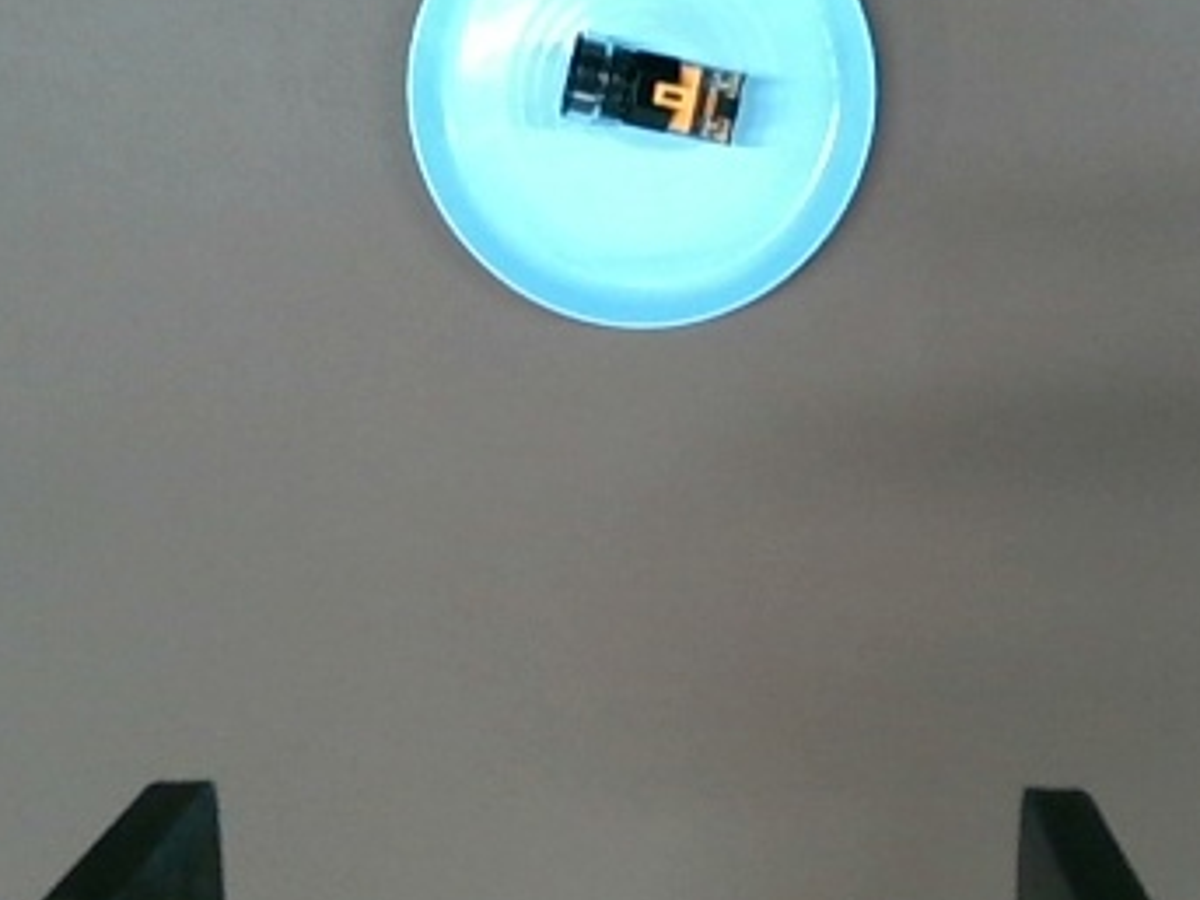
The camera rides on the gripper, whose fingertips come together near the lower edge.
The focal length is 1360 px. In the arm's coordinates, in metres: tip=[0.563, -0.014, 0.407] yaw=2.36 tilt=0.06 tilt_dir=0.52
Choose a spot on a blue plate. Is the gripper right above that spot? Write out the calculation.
Blue plate: pixel (627, 229)
Going straight down, the gripper lands at: (696, 353)
Error right in the image ≈ -0.027 m
Error up in the image ≈ 0.054 m
Image right, in the arm's axes = (cos(yaw), sin(yaw)) = (cos(2.36), sin(2.36)) = (-0.710, 0.704)
Image up, in the arm's axes = (-sin(yaw), cos(yaw)) = (-0.704, -0.710)
Move = error right × image right + error up × image up = -0.027 × (-0.710, 0.704) + 0.054 × (-0.704, -0.710) = (-0.019, -0.057) m
Target = tip + move = (0.563, -0.014) + (-0.019, -0.057) = (0.544, -0.071) m
Distance to move = √((-0.019)² + (-0.057)²) = 0.060 m
Lined up (within 0.02 m)? 0.060 ≥ 0.02, so no
